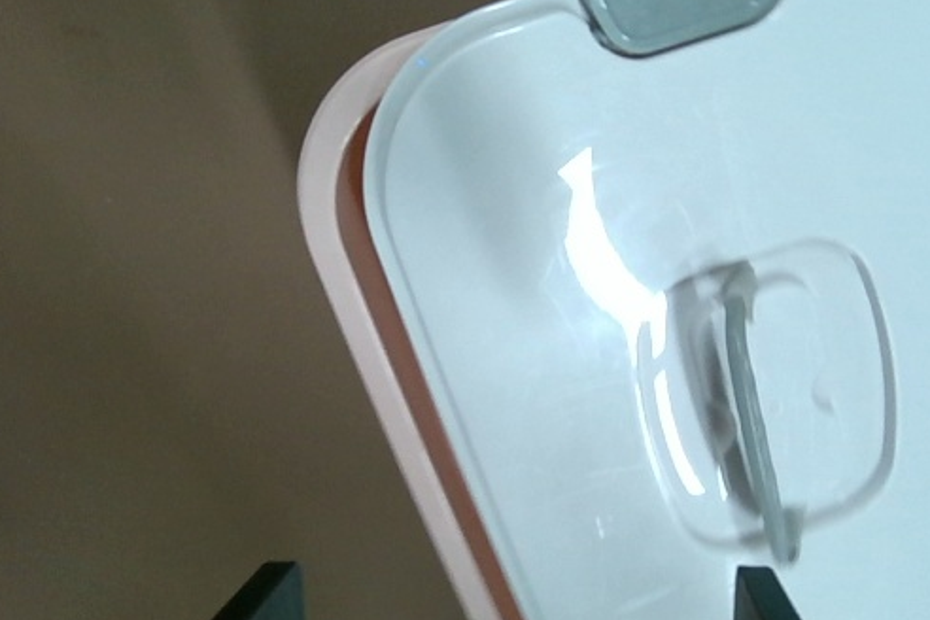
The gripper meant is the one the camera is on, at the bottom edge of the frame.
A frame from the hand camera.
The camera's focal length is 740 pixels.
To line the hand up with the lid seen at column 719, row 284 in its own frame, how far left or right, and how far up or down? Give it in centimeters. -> It's 6.6 cm to the right and 7.1 cm up.
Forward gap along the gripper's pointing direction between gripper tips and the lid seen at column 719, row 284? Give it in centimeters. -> 11.3 cm from the fingertips.
